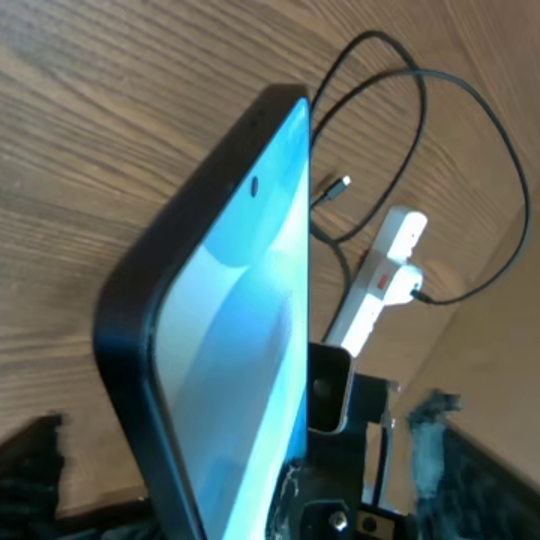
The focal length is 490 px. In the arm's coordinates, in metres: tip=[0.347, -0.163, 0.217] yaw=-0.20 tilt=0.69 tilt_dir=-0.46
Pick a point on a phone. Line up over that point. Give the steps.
Phone: pixel (201, 306)
Going straight down, the gripper lands at: (216, 443)
Error right in the picture ~ -0.005 m
Error up in the picture ~ 0.040 m
Picture right, in the arm's axes = (cos(yaw), sin(yaw)) = (cos(-0.20), sin(-0.20)) = (0.980, -0.199)
Picture up, in the arm's axes = (-sin(yaw), cos(yaw)) = (0.199, 0.980)
Move = error right * picture right + error up * picture up = -0.005 * (0.980, -0.199) + 0.040 * (0.199, 0.980) = (0.003, 0.040) m
Target = tip + move = (0.347, -0.163) + (0.003, 0.040) = (0.350, -0.123) m
Distance to move = sqrt(0.003**2 + 0.040**2) = 0.040 m
Lined up before moving (within 0.02 m)? 0.040 >= 0.02, so no
